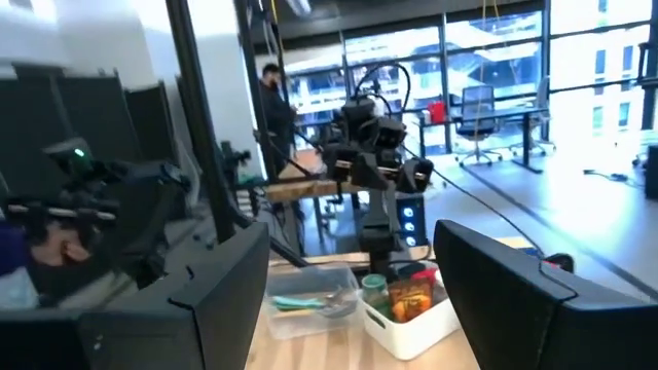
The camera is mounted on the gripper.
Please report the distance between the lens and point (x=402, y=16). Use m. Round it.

4.69 m.

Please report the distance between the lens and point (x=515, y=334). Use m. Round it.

0.07 m.

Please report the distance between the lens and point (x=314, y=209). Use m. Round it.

3.13 m.

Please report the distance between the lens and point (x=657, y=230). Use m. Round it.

2.46 m.

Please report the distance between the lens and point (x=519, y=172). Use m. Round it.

4.25 m.

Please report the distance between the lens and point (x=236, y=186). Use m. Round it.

1.99 m.

